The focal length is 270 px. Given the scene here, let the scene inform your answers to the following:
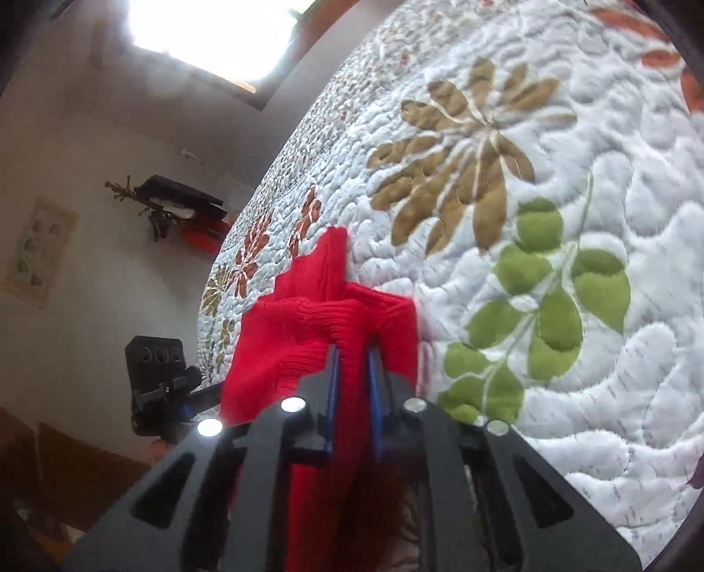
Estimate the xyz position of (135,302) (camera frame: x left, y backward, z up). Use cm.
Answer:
(182.9, -171.0, -11.3)

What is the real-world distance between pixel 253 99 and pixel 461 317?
234.9cm

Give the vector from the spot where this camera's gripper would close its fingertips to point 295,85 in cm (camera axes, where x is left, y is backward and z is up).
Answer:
(44.3, -143.6, 155.6)

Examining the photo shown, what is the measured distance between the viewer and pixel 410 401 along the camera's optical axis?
3.20 inches

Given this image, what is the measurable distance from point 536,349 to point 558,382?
0.02 metres

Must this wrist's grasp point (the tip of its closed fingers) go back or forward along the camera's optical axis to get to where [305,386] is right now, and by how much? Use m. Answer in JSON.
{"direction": "back", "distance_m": 0.035}

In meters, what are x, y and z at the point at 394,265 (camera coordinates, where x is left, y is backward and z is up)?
(-0.024, -0.163, 0.014)

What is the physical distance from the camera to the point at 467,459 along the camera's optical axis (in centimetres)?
6.5

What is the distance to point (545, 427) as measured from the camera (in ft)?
0.24

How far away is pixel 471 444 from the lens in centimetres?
6.5

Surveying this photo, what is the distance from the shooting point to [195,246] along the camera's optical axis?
2105mm

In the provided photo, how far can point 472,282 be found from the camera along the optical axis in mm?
117

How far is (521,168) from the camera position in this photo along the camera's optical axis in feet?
0.35

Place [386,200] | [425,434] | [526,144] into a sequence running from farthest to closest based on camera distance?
[386,200] → [526,144] → [425,434]

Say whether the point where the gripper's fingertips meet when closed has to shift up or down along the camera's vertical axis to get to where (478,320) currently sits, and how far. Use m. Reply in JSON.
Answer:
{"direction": "up", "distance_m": 0.022}

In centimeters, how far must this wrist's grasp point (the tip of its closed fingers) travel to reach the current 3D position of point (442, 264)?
6.6

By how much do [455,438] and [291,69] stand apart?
7.152 feet

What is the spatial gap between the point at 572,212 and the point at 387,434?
0.366 ft

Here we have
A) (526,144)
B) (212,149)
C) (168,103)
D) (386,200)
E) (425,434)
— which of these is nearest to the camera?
(425,434)

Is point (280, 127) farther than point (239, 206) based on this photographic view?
No

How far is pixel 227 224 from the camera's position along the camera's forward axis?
206.7 centimetres

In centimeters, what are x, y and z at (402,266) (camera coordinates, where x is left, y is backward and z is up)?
(-2.9, -15.8, 1.3)

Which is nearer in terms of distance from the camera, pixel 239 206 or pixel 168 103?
pixel 168 103

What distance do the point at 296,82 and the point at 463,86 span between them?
6.659 ft

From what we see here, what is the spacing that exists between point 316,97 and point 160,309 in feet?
6.96

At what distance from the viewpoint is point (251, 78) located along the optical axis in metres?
1.55
